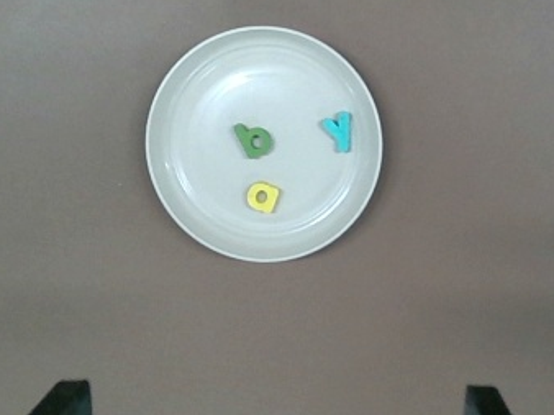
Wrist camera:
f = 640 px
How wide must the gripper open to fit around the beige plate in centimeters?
20.0
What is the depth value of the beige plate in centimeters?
54.4
